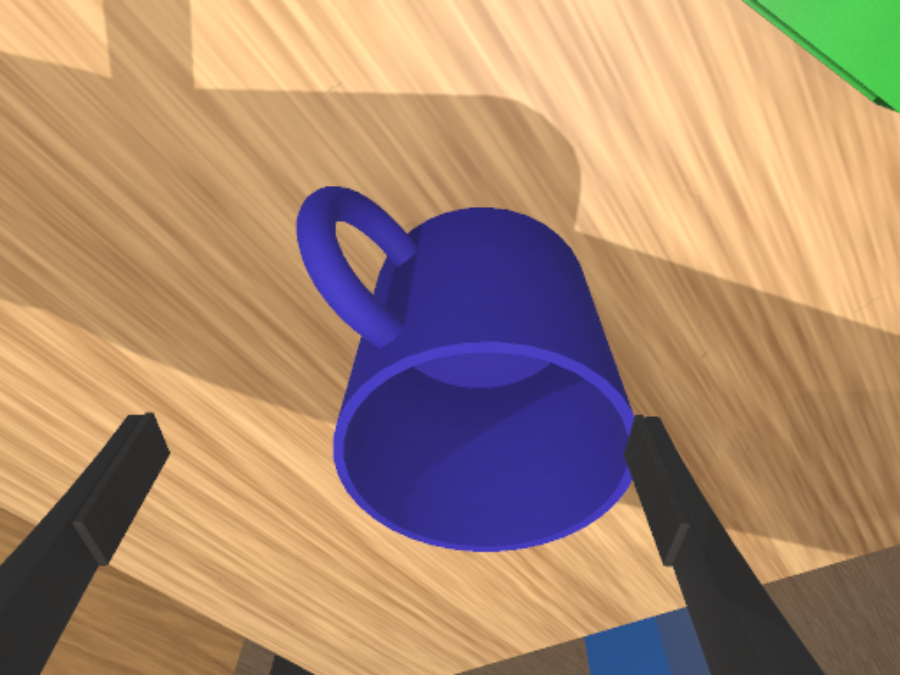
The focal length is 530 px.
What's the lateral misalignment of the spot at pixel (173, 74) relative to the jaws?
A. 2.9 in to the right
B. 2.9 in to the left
B.
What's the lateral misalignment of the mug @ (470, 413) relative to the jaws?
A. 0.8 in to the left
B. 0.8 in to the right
B.
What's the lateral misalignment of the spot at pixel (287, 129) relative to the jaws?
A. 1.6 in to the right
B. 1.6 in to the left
B.
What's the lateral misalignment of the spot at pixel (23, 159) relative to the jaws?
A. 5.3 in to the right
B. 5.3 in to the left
B.
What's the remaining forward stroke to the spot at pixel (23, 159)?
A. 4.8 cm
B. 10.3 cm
B.
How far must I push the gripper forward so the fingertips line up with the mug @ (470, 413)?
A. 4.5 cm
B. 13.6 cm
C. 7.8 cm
C.
